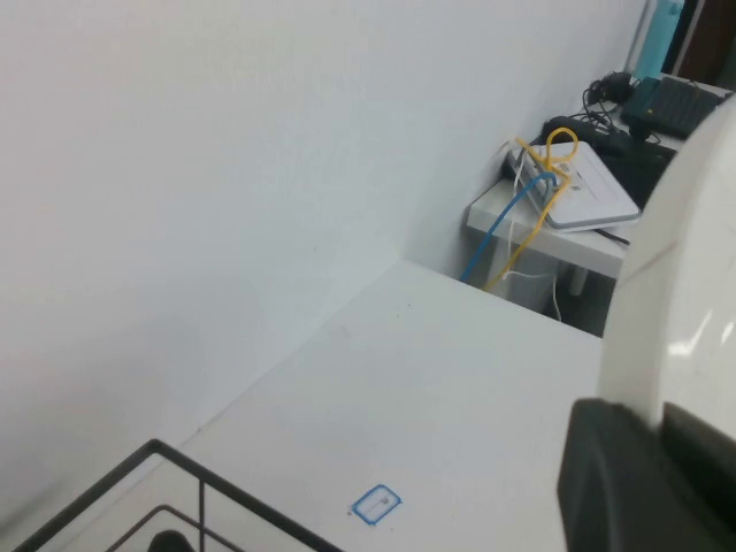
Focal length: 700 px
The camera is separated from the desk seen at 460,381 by 801 mm.
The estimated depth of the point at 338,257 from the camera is 773 mm.
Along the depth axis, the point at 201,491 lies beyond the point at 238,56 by 94 mm.
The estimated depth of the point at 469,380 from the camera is 806 mm.
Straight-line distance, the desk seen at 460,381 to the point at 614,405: 699 mm.
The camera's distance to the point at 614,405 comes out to 111 mm.
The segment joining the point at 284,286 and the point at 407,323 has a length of 233 mm.
